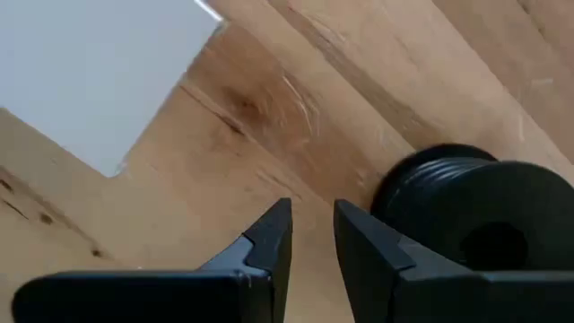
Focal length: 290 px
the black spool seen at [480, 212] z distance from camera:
3.8 inches.
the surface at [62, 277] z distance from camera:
1.3 inches.
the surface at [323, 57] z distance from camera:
4.5 inches.
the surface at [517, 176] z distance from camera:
3.7 inches.
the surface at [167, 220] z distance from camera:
5.2 inches.
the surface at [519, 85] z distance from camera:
4.7 inches.
